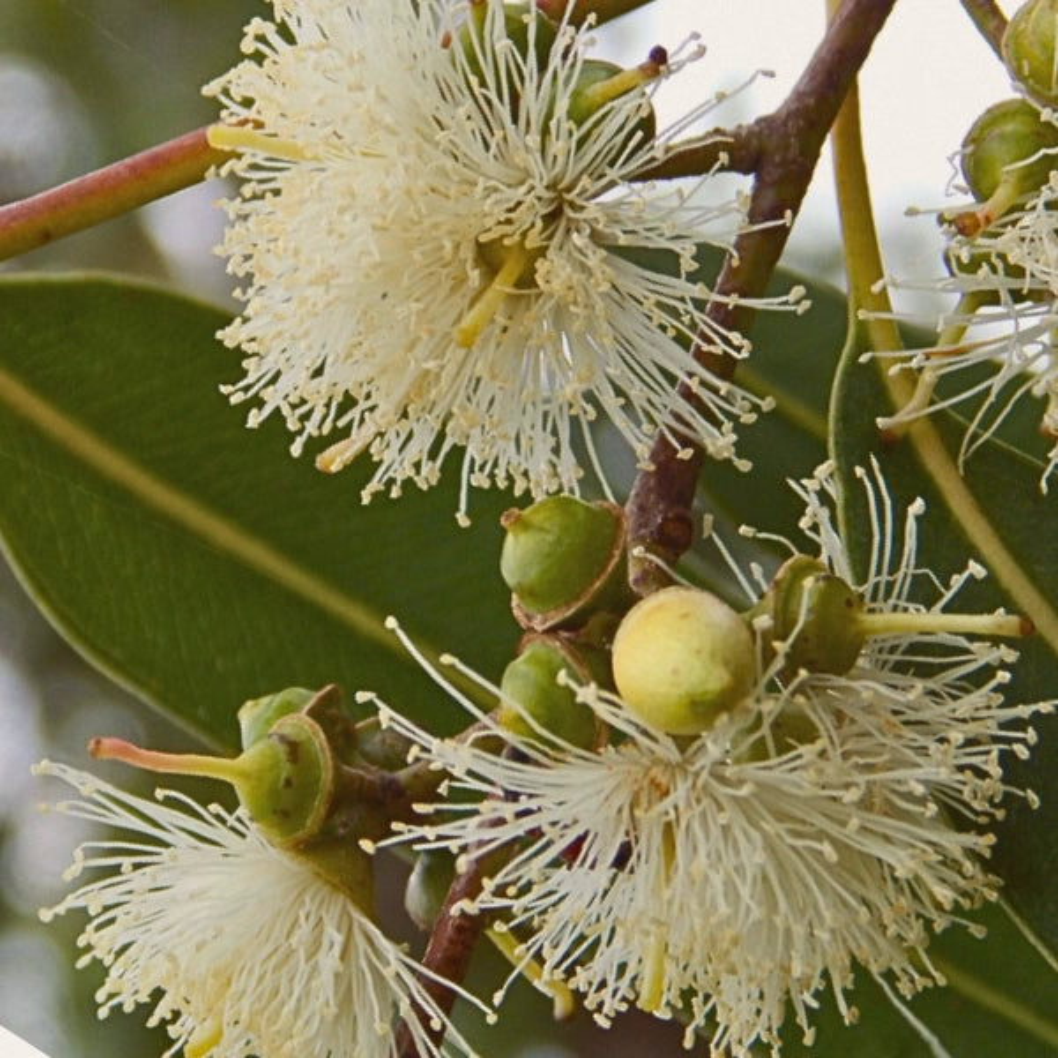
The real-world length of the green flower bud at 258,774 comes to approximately 14 millimeters.
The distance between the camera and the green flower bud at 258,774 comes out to 157 millimeters.
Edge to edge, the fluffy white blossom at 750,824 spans 31 millimeters.
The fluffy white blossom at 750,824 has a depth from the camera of 148 millimeters.
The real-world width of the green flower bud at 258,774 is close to 7 millimeters.
